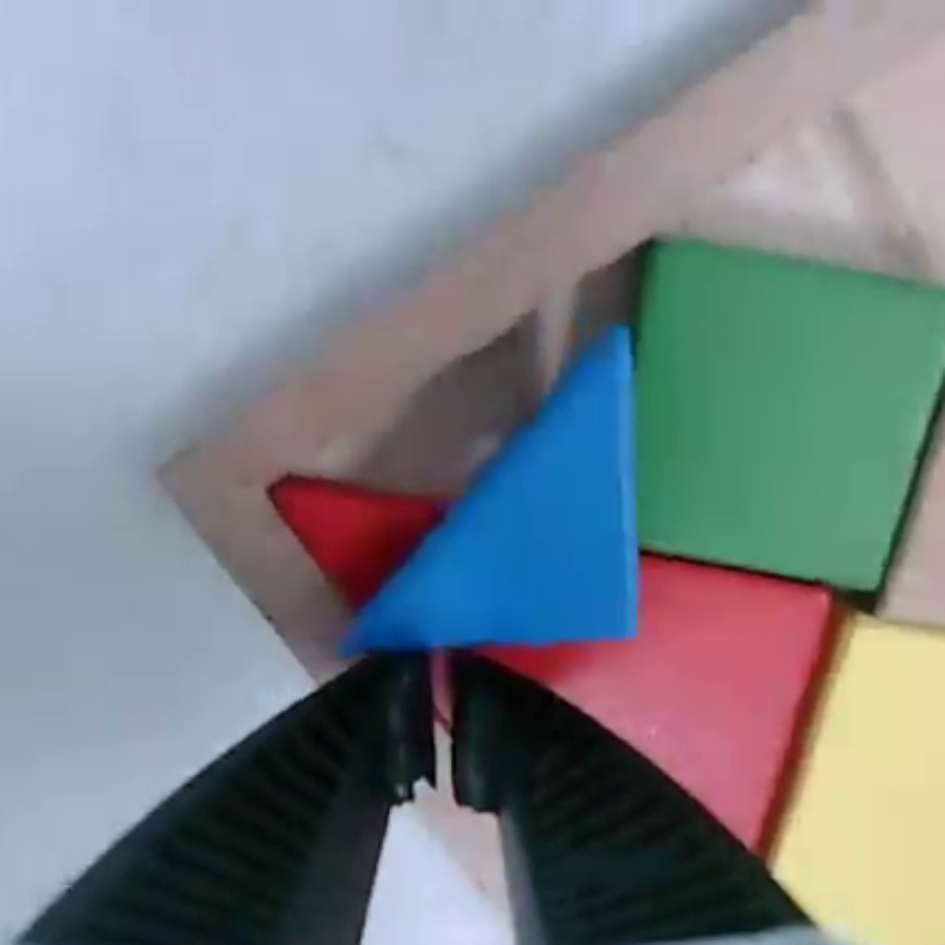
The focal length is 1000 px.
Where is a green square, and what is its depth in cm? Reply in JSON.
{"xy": [793, 375], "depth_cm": 10.9}
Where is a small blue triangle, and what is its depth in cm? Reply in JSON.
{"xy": [527, 563], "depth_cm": 11.2}
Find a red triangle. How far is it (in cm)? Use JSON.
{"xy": [709, 691], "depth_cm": 12.1}
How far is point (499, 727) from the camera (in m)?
0.110
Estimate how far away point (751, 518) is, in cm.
11.3
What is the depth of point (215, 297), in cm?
11.6
